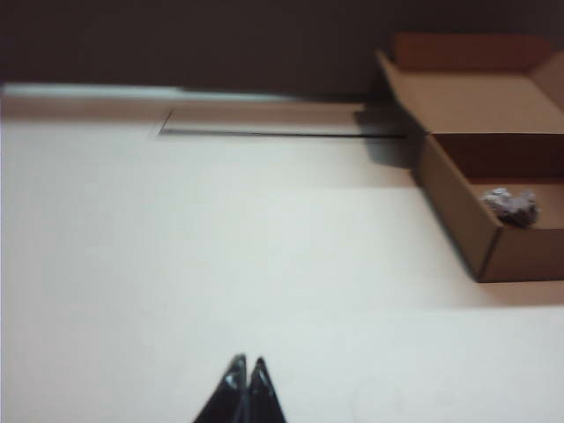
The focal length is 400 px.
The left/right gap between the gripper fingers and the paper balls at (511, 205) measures 243 millimetres right.
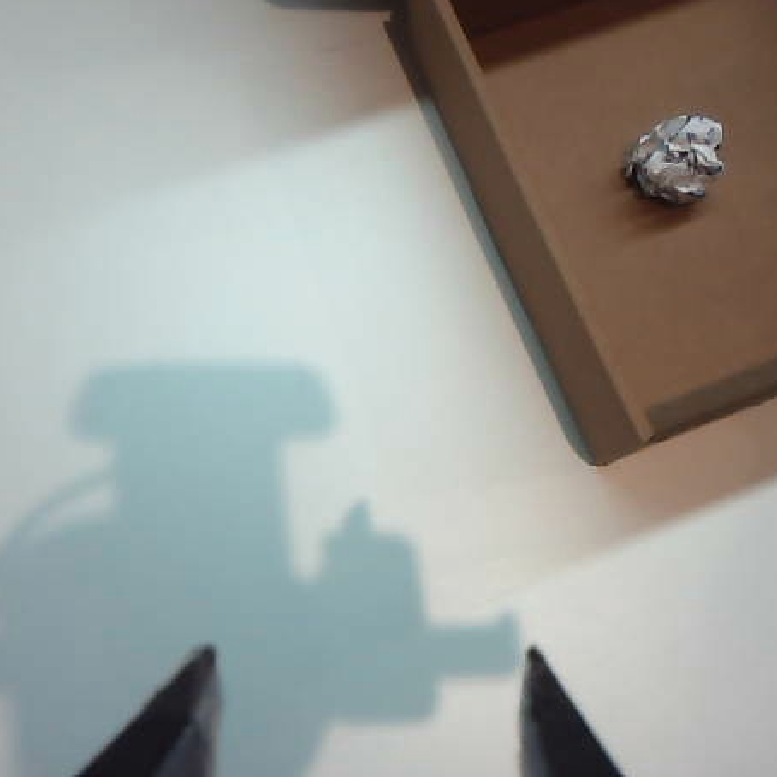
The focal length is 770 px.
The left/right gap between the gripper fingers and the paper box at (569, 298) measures 47 millimetres right.
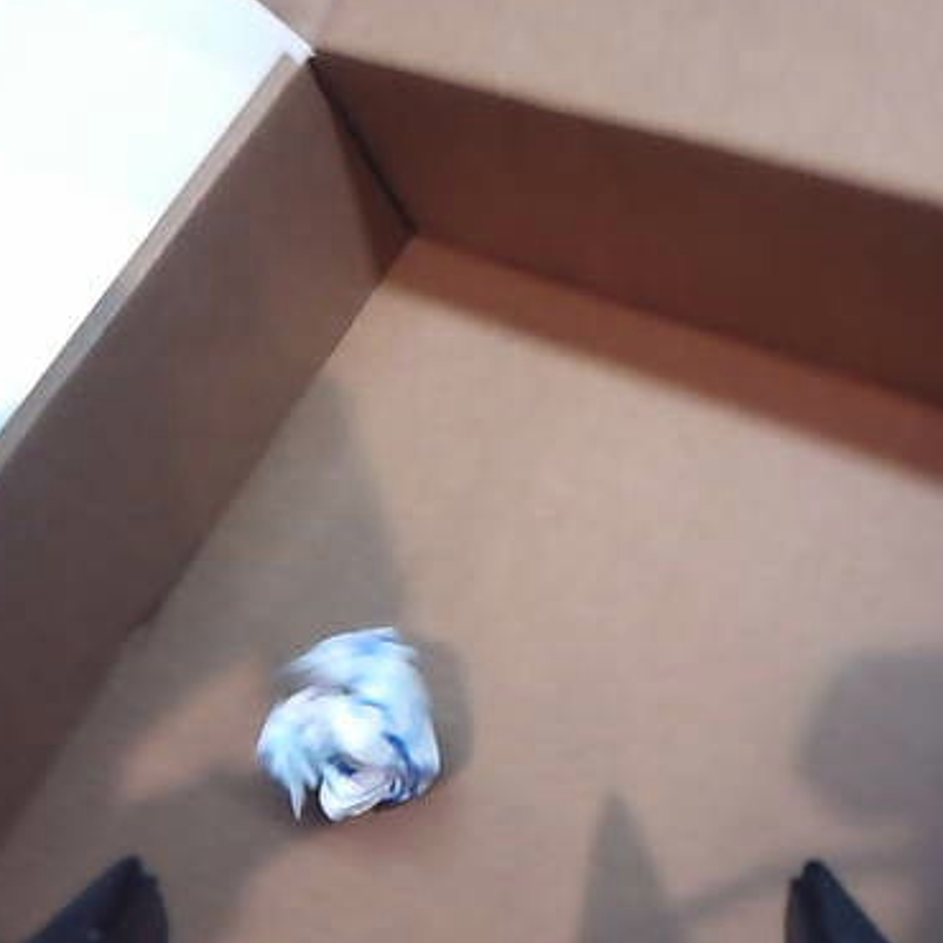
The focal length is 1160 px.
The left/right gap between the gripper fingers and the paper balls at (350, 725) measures 38 millimetres left.
